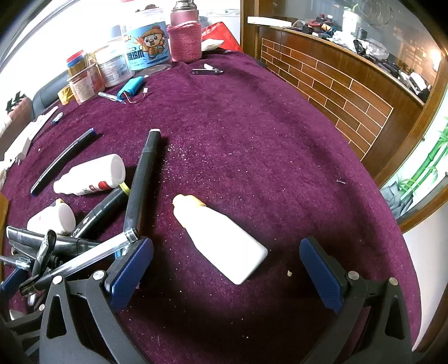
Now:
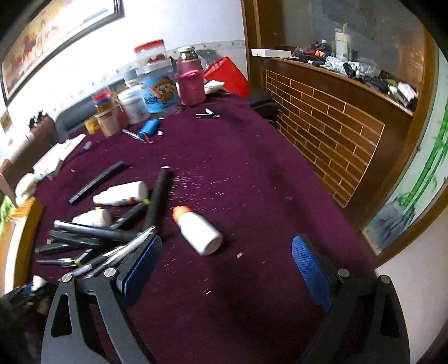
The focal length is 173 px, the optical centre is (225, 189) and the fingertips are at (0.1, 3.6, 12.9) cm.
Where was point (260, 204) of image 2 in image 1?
[309, 190]
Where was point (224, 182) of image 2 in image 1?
[247, 155]
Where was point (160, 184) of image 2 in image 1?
[146, 156]
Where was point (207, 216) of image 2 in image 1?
[228, 210]
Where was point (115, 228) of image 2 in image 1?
[76, 235]
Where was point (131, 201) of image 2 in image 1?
[101, 188]
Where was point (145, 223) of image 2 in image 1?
[124, 222]
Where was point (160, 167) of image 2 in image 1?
[146, 132]
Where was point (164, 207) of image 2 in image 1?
[155, 194]
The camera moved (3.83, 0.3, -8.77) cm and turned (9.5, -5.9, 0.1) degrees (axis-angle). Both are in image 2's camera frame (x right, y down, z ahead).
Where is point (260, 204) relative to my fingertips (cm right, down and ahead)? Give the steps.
In image 1: (309, 190)
Lens distortion: small
Corrected for the turn = (309, 190) rotated by (-9.5, 5.9, -0.1) degrees = (334, 220)
Parallax in x = 334 - 260 = 74 px
Pixels from centre = 334 - 225 = 109 px
Depth = (focal length · move right - pixels from centre · move ahead) / parallax = (173 · 3.83 - 109 · (-8.77)) / 74 = (662.59 - (-955.93)) / 74 = 1618.52 / 74 = 21.9 cm
Right of the camera ≈ 4.6 cm
Down from the camera ≈ 2.0 cm
Offset = (right, down, depth) - fingertips = (4.6, 2.0, 21.9) - (0.1, 3.6, 12.9) = (4.5, -1.6, 9.0) cm
Between the fingers? no
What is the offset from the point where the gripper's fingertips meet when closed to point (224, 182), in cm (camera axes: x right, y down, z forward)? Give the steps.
In image 1: (247, 155)
Lens distortion: small
Corrected for the turn = (247, 155) rotated by (-9.5, 5.9, -0.1) degrees = (265, 184)
Parallax in x = 265 - 224 = 41 px
Pixels from centre = 265 - 225 = 40 px
Depth = (focal length · move right - pixels from centre · move ahead) / parallax = (173 · 3.83 - 40 · (-8.77)) / 41 = (662.59 - (-350.8)) / 41 = 1013.39 / 41 = 24.7 cm
Right of the camera ≈ 0.0 cm
Down from the camera ≈ -0.9 cm
Offset = (right, down, depth) - fingertips = (0.0, -0.9, 24.7) - (0.1, 3.6, 12.9) = (-0.1, -4.5, 11.8) cm
Between the fingers? no
